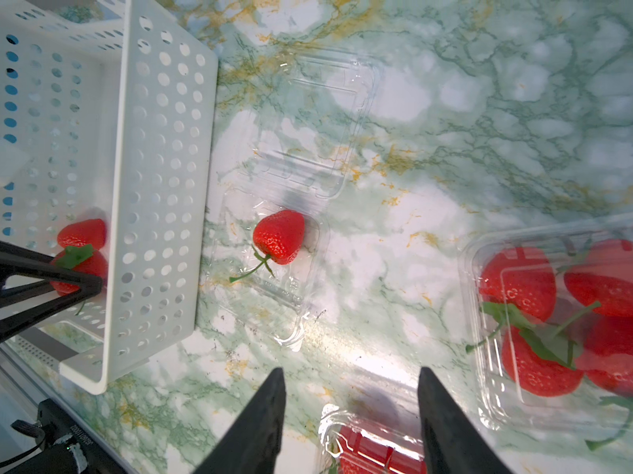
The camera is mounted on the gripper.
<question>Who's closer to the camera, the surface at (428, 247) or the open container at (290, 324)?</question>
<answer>The nearer one is the surface at (428, 247).</answer>
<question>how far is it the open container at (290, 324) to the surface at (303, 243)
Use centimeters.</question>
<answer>approx 7.1 centimeters</answer>
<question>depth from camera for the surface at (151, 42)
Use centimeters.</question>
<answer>Its depth is about 20.2 centimeters.</answer>
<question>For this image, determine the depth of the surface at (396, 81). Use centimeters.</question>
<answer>I'd say 19.2 centimeters.</answer>
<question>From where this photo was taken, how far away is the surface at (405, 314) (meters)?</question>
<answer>I'd estimate 0.197 meters.</answer>
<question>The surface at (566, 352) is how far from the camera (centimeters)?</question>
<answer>12.7 centimeters or so.</answer>
